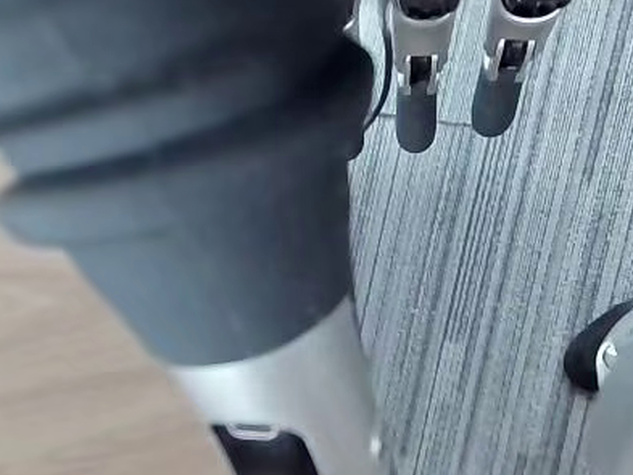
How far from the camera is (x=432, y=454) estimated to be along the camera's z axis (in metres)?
0.58

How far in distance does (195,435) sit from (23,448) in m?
0.19

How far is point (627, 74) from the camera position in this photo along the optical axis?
52.1 cm

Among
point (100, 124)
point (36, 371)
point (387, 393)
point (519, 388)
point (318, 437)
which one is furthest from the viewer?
point (387, 393)

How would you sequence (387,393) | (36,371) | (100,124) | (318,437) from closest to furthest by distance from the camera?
1. (100,124)
2. (318,437)
3. (36,371)
4. (387,393)

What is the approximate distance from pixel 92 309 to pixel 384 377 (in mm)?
355

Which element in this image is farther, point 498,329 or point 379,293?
point 379,293

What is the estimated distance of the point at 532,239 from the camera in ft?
1.81

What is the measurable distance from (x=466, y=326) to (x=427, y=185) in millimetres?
184

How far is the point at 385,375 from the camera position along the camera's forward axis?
62.0cm

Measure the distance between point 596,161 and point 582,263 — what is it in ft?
0.38

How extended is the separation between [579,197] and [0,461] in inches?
23.81

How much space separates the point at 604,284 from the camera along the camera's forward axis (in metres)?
0.51

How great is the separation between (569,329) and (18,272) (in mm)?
537

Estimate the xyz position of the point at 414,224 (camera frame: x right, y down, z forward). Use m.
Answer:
(0.128, -0.016, 0.620)

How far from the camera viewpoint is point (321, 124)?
0.178 feet

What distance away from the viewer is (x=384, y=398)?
2.029 feet

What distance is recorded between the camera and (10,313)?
1.306 feet

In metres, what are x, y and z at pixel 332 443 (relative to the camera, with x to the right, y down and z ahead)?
(0.003, 0.032, 0.072)

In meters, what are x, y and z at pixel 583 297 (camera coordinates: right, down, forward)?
(0.300, 0.067, 0.516)

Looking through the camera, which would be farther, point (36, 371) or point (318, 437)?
point (36, 371)

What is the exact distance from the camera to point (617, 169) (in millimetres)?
518
